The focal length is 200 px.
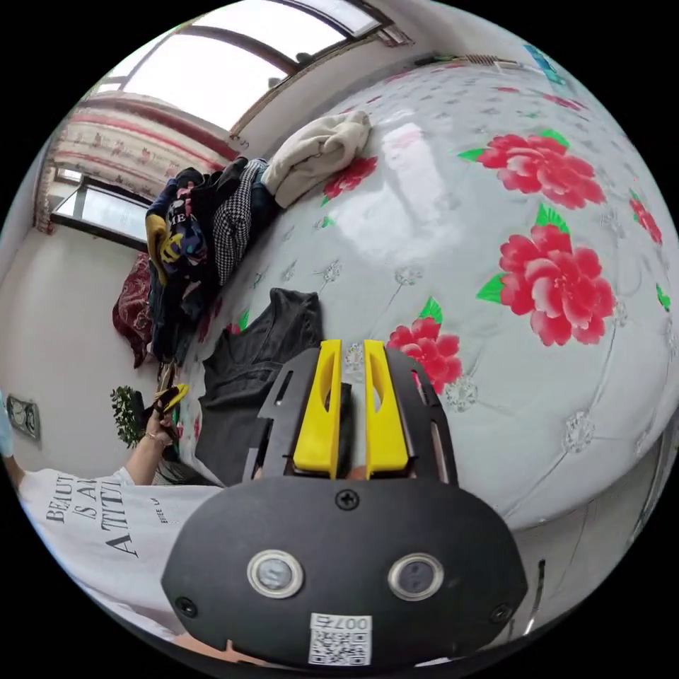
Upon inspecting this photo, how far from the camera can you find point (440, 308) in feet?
0.653

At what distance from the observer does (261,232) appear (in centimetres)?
58.5

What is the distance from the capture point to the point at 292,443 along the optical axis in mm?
65

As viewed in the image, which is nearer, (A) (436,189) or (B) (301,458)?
(B) (301,458)

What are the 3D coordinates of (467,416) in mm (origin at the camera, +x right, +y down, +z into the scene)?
(118, 65, 159)

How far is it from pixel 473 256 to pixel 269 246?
519mm

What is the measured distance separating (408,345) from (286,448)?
7.10 inches

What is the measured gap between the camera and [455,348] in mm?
181

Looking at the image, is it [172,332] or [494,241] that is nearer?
[494,241]

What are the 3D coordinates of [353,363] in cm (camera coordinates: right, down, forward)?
(1.5, 2.0, 25.1)

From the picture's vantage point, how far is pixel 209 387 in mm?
507

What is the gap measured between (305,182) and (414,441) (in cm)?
63.2

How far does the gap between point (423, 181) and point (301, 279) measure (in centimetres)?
28.0

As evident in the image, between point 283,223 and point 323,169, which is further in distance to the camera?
point 283,223

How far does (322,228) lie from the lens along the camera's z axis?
0.369 meters

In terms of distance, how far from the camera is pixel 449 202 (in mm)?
211

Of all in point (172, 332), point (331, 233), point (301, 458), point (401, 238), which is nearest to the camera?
point (301, 458)

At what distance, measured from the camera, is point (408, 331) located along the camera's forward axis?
217 millimetres

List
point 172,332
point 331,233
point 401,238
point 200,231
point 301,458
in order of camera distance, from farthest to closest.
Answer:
point 172,332 > point 200,231 > point 331,233 > point 401,238 > point 301,458

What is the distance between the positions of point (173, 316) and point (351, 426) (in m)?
0.959

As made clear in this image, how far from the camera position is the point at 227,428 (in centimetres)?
38.7

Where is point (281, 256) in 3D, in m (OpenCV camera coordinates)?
(-0.149, -0.220, 0.443)

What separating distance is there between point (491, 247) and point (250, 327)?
474mm
